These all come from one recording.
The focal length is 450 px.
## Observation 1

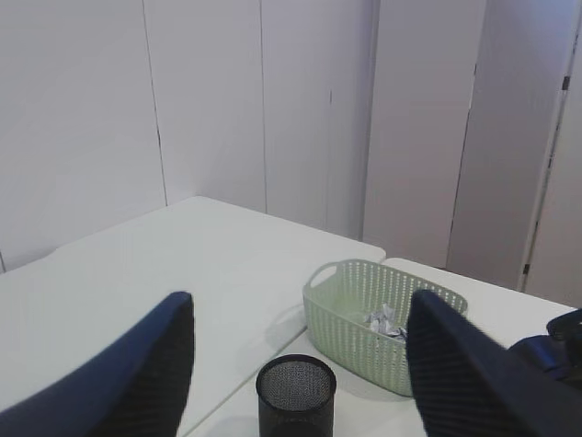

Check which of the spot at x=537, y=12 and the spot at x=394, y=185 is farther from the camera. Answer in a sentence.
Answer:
As for the spot at x=537, y=12 and the spot at x=394, y=185, the farther away is the spot at x=394, y=185.
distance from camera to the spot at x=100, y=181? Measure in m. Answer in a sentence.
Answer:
The spot at x=100, y=181 is at a depth of 1.09 m.
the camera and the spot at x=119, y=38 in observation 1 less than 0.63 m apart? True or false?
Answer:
false
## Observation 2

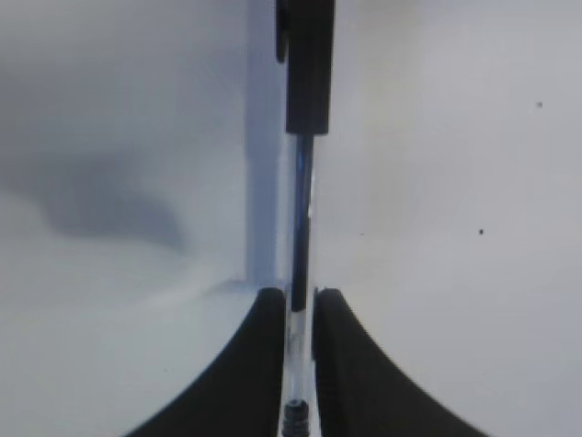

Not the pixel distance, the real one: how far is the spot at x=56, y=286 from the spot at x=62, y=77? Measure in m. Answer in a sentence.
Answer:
The estimated distance from the spot at x=62, y=77 to the spot at x=56, y=286 is 0.07 m.
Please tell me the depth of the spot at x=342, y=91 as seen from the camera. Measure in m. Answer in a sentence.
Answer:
Relative to the camera, the spot at x=342, y=91 sits at a depth of 0.13 m.
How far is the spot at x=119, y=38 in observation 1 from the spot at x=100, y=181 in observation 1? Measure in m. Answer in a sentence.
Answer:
Measured in 3D, the distance from the spot at x=119, y=38 in observation 1 to the spot at x=100, y=181 in observation 1 is 0.33 m.
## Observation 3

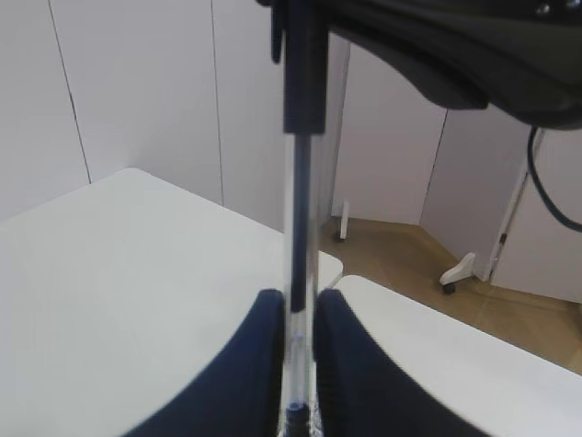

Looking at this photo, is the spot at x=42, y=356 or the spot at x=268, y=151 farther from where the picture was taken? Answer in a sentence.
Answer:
Given the spot at x=42, y=356 and the spot at x=268, y=151, the farther one from the lens is the spot at x=268, y=151.
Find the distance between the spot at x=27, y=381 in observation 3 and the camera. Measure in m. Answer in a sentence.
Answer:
The estimated depth of the spot at x=27, y=381 in observation 3 from the camera is 0.61 m.
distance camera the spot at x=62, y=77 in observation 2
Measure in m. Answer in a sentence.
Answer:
From the lens, the spot at x=62, y=77 in observation 2 is about 0.13 m away.
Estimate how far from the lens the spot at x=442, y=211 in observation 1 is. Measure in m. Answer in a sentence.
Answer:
The range from the camera to the spot at x=442, y=211 in observation 1 is 2.07 m.
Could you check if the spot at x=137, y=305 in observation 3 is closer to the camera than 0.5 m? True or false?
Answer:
false
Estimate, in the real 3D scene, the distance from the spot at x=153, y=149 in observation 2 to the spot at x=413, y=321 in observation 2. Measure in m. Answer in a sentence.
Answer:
The 3D distance between the spot at x=153, y=149 in observation 2 and the spot at x=413, y=321 in observation 2 comes to 0.10 m.
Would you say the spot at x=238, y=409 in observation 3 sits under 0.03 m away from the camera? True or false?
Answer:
false
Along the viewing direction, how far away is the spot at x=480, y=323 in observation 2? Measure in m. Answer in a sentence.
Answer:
The distance from the camera to the spot at x=480, y=323 in observation 2 is 0.16 m.
